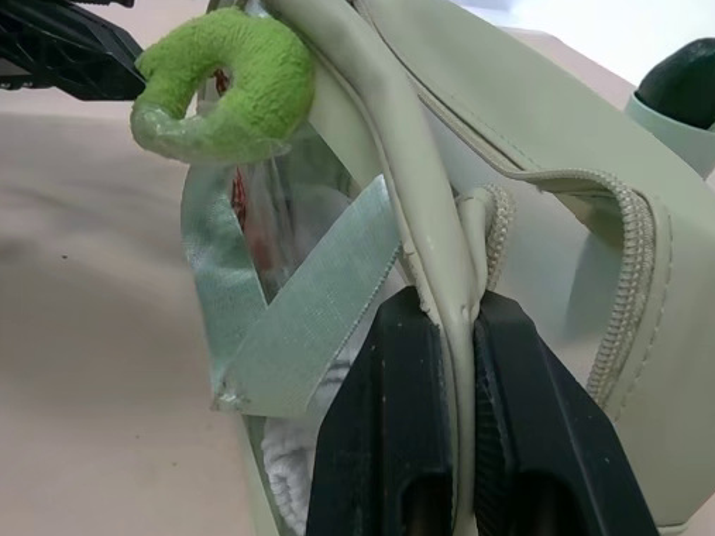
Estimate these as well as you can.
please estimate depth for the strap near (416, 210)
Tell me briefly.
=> About 91 millimetres.
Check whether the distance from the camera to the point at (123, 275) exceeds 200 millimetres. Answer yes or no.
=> yes
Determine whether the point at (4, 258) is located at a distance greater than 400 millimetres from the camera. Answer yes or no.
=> no
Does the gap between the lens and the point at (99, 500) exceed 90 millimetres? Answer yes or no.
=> yes
